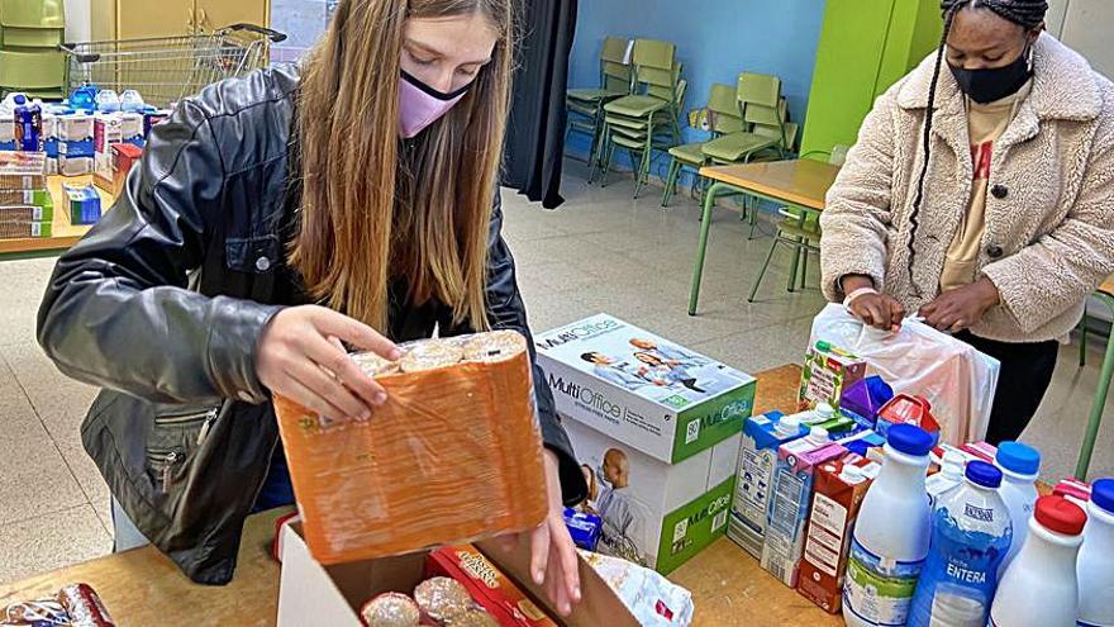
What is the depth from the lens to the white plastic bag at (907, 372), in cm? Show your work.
Opposite edges: (813, 318), (990, 415)
Real size parallel to the image plane ≈ 31.1 cm
Size in the image = √((990 − 813)² + (415 − 318)²) = 202 px
Focal length ≈ 960 px
Distance from the camera = focal length × real size ÷ size in the image = 960 × 31.1 ÷ 202 = 147.8 cm
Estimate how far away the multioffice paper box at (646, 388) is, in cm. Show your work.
Opposite edges: (535, 341), (741, 430)
Real size parallel to the image plane ≈ 29.7 cm
Size in the image = √((741 − 535)² + (430 − 341)²) = 224 px
Distance from the camera = focal length × real size ÷ size in the image = 960 × 29.7 ÷ 224 = 127.3 cm
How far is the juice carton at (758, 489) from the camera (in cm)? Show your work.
Opposite edges: (782, 413), (733, 540)
Real size parallel to the image plane ≈ 18.2 cm
Size in the image = √((782 − 733)² + (540 − 413)²) = 136 px
Distance from the camera = focal length × real size ÷ size in the image = 960 × 18.2 ÷ 136 = 128.5 cm
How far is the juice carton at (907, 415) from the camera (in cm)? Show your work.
Opposite edges: (875, 426), (939, 426)
Real size parallel to the image plane ≈ 9.1 cm
Size in the image = 939 − 875 = 64 px
Distance from the camera = focal length × real size ÷ size in the image = 960 × 9.1 ÷ 64 = 136.5 cm
